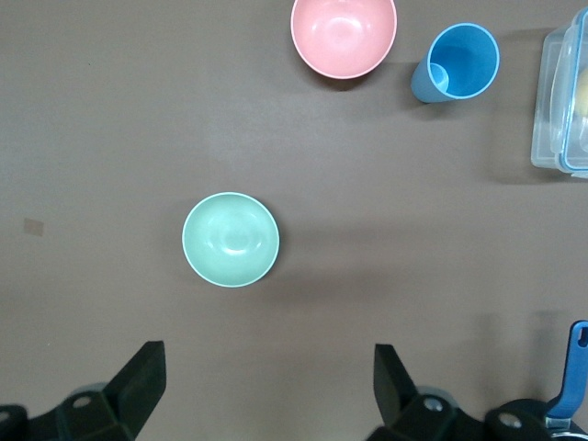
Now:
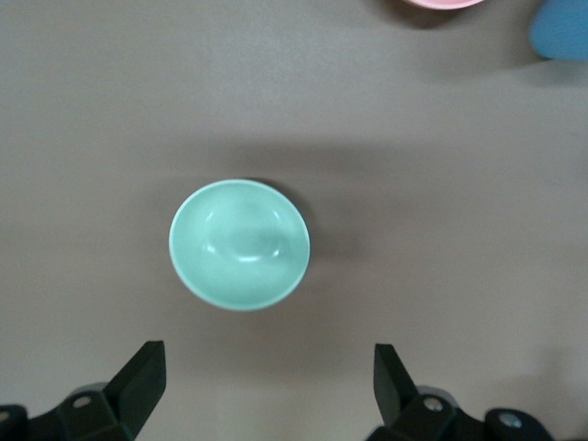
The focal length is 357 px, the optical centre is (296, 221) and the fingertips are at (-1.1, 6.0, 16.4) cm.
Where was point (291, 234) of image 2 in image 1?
[267, 233]
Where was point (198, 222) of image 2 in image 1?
[203, 226]
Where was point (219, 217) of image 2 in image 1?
[217, 223]
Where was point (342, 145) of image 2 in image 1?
[298, 168]
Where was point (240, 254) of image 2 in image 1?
[232, 248]
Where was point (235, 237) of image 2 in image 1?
[229, 237]
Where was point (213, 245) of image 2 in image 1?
[213, 244]
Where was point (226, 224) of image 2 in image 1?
[222, 228]
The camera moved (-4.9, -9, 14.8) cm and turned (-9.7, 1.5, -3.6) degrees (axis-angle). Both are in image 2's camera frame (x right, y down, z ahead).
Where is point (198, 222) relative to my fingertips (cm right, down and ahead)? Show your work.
Same point in image 1: (203, 226)
Lens distortion: small
Without the rotation = (203, 226) rotated by (9.7, -1.5, 3.6) degrees = (193, 159)
Shift in y = 159 - 222 = -63 px
Pixels from centre = 159 - 221 = -62 px
Depth = (focal length * move down - pixels from centre * move ahead) / shift = (357 * (-9) - (-62) * 14.8) / (-63) = (-3213 - (-917.6)) / (-63) = -2295.4 / (-63) = 36.4 cm
Right of the camera = (x - centre x) * depth / focal length = (198 - 296) * 36.4 / 357 = -10.0 cm
Down from the camera = (y - centre y) * depth / focal length = (222 - 221) * 36.4 / 357 = 0.1 cm
From the fingertips = (right, down, depth) - fingertips = (-10.0, 0.1, 36.4) - (-1.1, 6.0, 16.4) = (-8.9, -5.9, 20.0) cm
If I closed now, would that point be between the fingertips? no
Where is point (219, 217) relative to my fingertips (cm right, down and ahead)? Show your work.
Same point in image 1: (217, 223)
Lens distortion: small
Without the rotation = (217, 223) rotated by (9.7, -1.5, 3.6) degrees = (208, 156)
Shift in y = 156 - 217 = -61 px
Pixels from centre = 156 - 221 = -65 px
Depth = (focal length * move down - pixels from centre * move ahead) / shift = (357 * (-9) - (-65) * 14.8) / (-61) = (-3213 - (-962)) / (-61) = -2251 / (-61) = 36.9 cm
Right of the camera = (x - centre x) * depth / focal length = (219 - 296) * 36.9 / 357 = -8.0 cm
Down from the camera = (y - centre y) * depth / focal length = (217 - 221) * 36.9 / 357 = -0.4 cm
From the fingertips = (right, down, depth) - fingertips = (-8.0, -0.4, 36.9) - (-1.1, 6.0, 16.4) = (-6.9, -6.4, 20.5) cm
If I closed now, would that point be between the fingertips? no
